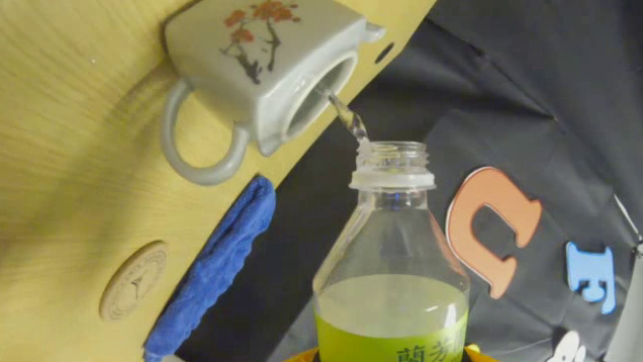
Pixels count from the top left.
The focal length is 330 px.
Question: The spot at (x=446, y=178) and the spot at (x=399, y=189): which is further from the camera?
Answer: The spot at (x=446, y=178)

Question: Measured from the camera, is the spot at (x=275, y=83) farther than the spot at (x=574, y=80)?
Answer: Nope

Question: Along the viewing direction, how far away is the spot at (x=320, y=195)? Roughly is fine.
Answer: 680 mm

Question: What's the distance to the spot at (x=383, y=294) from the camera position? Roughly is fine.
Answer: 99 mm

